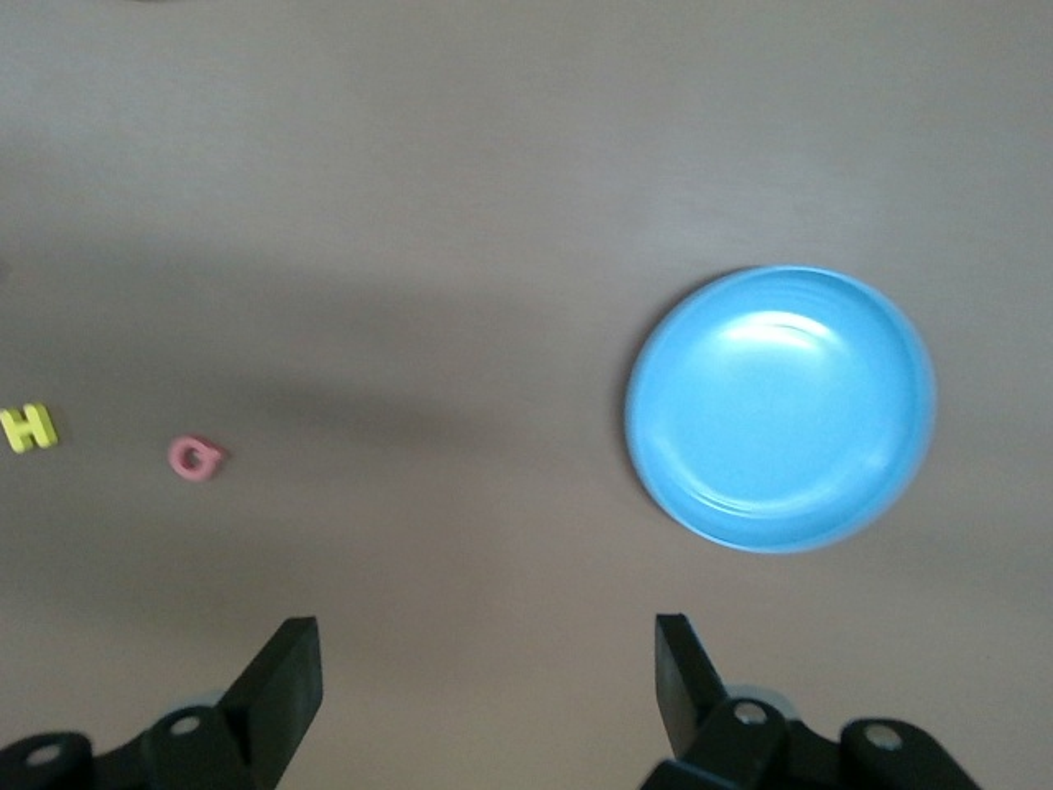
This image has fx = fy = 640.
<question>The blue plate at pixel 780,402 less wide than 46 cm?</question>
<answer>Yep.</answer>
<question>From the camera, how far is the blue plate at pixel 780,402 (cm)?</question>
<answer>44.0 cm.</answer>
